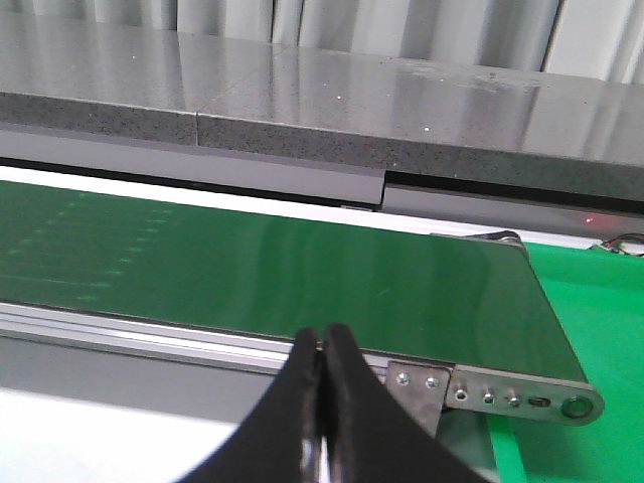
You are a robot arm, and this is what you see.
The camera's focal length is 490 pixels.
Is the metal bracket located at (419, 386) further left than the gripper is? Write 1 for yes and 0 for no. 0
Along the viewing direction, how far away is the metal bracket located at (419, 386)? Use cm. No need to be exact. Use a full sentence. The camera sees the metal bracket located at (419, 386) at a depth of 28 centimetres.
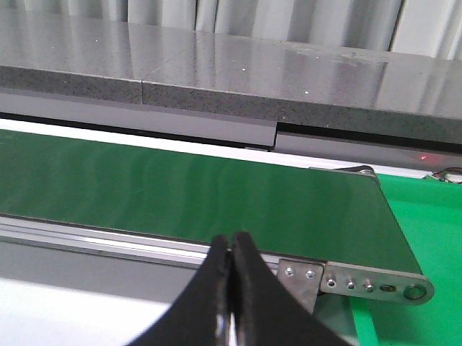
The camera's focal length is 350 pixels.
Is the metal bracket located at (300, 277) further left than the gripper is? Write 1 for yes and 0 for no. 0
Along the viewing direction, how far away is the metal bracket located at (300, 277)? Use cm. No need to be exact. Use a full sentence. The camera sees the metal bracket located at (300, 277) at a depth of 28 centimetres.
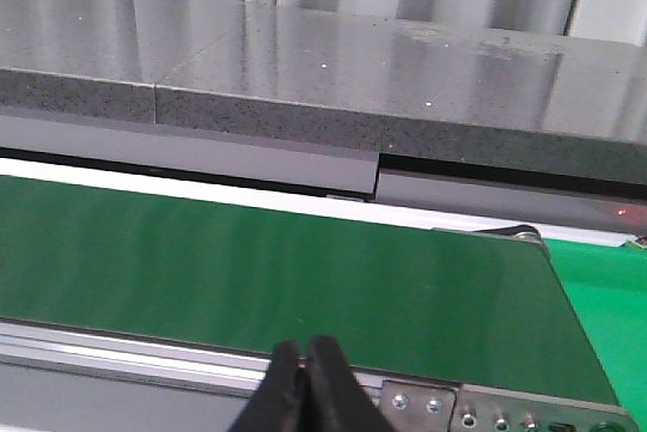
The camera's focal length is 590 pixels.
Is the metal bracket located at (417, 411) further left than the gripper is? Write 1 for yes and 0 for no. 0
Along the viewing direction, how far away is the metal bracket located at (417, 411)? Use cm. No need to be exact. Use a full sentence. The camera sees the metal bracket located at (417, 411) at a depth of 28 centimetres.
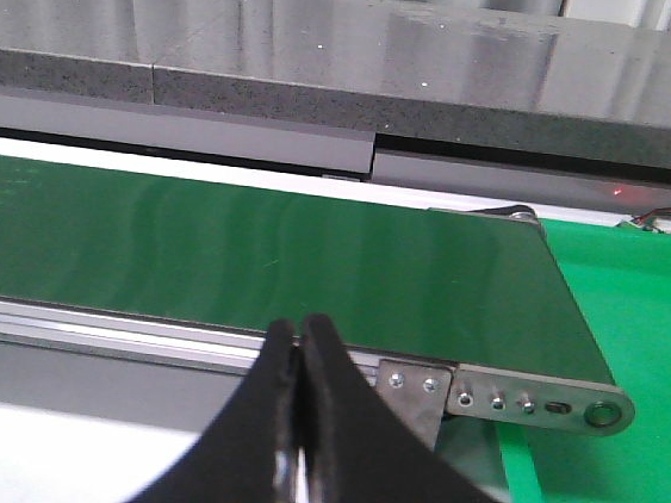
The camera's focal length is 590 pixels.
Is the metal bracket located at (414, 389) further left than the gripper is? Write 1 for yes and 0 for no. 0
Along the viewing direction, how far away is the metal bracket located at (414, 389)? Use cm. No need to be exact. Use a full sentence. The camera sees the metal bracket located at (414, 389) at a depth of 28 centimetres.
